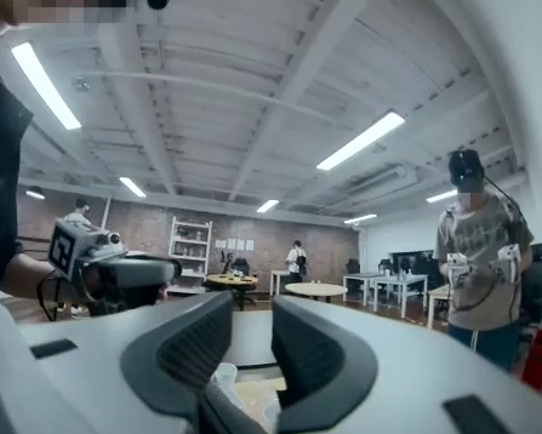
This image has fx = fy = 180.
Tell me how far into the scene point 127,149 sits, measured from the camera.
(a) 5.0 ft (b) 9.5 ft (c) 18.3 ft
b
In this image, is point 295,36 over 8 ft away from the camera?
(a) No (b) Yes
a
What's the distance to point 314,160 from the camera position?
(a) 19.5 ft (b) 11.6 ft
b
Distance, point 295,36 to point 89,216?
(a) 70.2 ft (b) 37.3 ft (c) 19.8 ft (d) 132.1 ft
c
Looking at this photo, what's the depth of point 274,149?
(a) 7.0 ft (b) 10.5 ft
b
